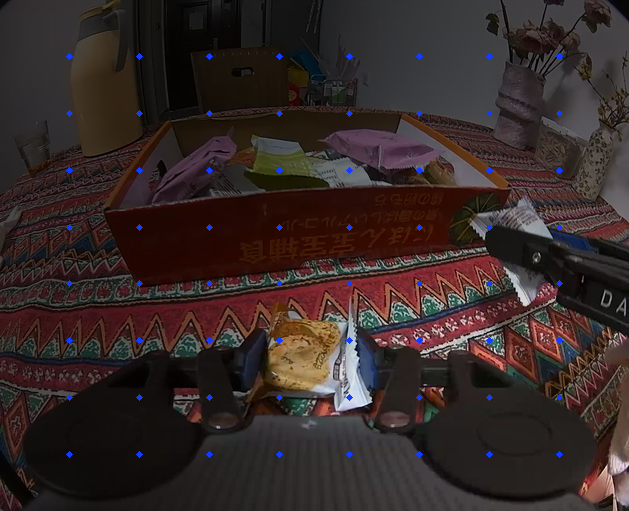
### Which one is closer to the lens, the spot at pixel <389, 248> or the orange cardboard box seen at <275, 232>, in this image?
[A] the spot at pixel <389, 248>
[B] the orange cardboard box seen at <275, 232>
[B]

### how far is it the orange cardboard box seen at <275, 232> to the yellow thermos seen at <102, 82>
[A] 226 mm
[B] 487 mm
[B]

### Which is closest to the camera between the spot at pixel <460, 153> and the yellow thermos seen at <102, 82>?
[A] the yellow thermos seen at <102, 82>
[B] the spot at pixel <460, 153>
[B]

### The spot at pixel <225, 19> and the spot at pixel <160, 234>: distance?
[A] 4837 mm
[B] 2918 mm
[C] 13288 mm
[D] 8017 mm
[A]

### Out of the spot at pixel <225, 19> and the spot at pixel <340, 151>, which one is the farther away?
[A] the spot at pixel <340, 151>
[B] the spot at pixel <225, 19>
[B]

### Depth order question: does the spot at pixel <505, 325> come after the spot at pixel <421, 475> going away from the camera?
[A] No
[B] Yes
[B]

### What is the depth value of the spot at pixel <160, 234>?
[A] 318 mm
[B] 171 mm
[B]

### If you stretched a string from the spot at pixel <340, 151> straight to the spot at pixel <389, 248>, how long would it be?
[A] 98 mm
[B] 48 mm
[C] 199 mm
[A]

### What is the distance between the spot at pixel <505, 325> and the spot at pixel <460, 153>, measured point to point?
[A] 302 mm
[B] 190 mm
[B]

